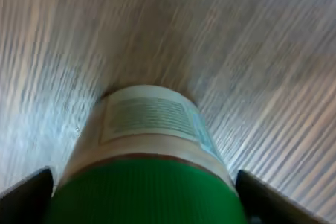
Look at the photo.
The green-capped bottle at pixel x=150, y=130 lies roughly 24 mm from the fingertips.
